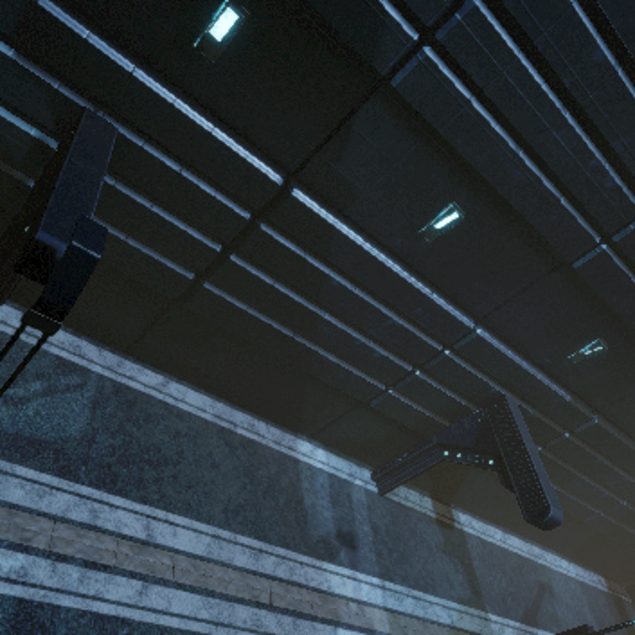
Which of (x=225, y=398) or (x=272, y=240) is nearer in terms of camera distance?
(x=272, y=240)

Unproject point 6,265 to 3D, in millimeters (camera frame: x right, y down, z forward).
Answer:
(-5696, -921, 10349)

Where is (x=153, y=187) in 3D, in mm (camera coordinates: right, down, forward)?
(-2972, -2294, 10434)

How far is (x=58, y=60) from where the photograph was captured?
8.82 m

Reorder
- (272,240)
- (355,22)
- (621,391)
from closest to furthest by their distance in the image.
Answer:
(355,22) → (272,240) → (621,391)

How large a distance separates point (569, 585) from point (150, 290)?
21.1 meters

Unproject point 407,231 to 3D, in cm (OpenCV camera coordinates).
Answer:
(180, -171, 1195)

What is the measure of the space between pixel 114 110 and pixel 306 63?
3194 mm

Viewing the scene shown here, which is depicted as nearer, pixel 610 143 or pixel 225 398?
pixel 610 143

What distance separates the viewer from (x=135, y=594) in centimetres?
1009

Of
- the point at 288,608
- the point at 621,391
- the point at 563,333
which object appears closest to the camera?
the point at 288,608

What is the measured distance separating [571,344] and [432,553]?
7750 mm

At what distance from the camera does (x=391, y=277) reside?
12.5 meters

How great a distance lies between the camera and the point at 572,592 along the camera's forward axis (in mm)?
23073

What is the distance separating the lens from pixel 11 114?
368 inches

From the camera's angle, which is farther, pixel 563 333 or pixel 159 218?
pixel 563 333

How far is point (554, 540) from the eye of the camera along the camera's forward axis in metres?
23.3

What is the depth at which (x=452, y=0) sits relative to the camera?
893 cm

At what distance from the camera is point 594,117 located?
10465 mm

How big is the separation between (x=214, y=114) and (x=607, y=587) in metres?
26.8

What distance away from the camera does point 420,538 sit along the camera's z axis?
1765 centimetres

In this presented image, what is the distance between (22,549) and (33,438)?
214cm

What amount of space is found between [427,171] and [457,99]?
1451 mm
